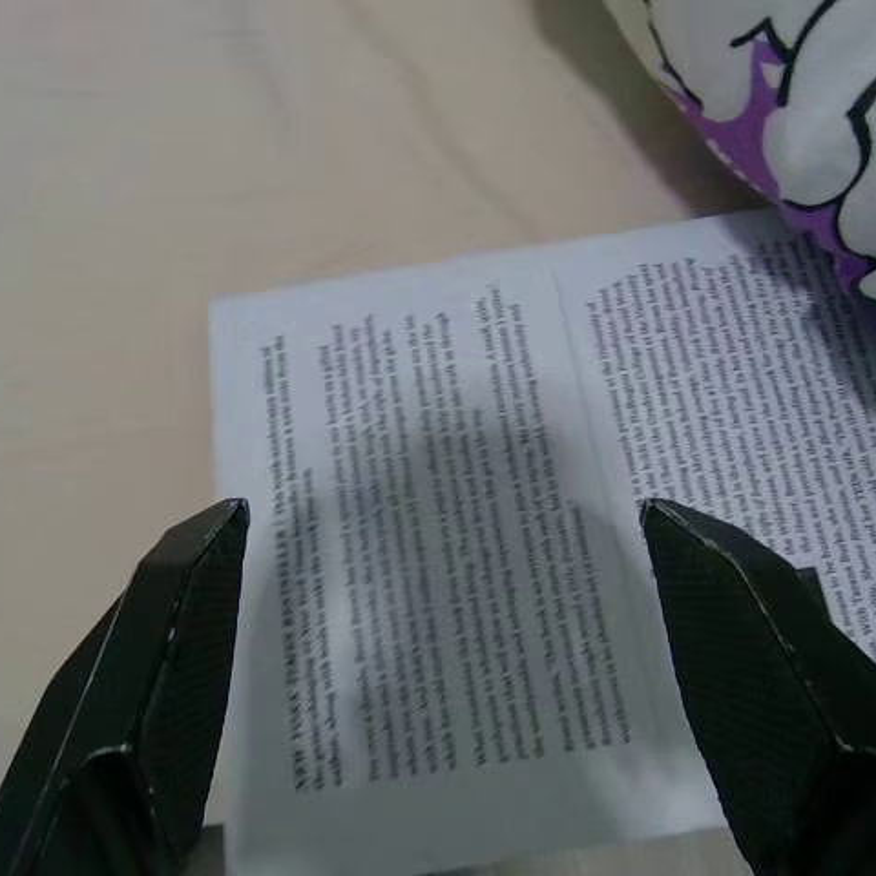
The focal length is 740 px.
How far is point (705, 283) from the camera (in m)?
0.180
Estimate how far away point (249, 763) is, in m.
0.162
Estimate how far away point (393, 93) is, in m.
0.218
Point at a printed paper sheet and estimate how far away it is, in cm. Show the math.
Location: (530, 584)
Opposite edges: (530, 249), (622, 840)
Size in the image = √((622 - 530)² + (840 - 249)²) = 598 px
True size ≈ 13.6 cm
Depth = focal length × true size / size in the image = 740 × 13.6 / 598 = 16.8 cm
